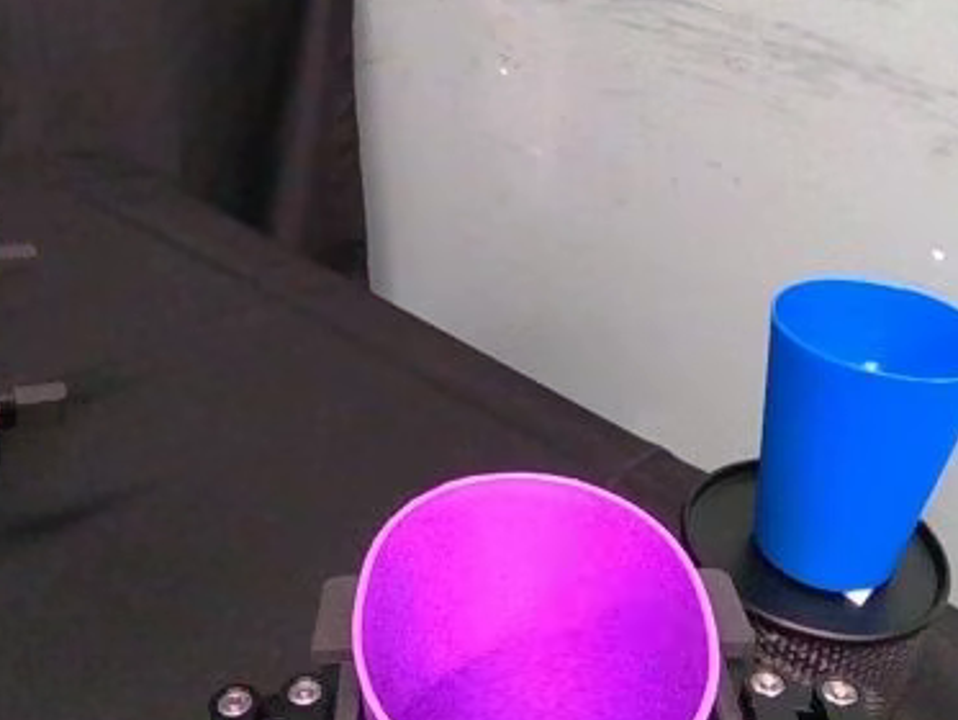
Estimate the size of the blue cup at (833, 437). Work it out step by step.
Actual size ≈ 9.5 cm
Edge pixels: (772, 562), (906, 289)
Size in the image = sqrt((906 - 772)^2 + (562 - 289)^2) = 304 px
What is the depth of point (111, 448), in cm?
50.6
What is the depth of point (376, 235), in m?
1.119
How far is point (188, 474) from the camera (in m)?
0.493
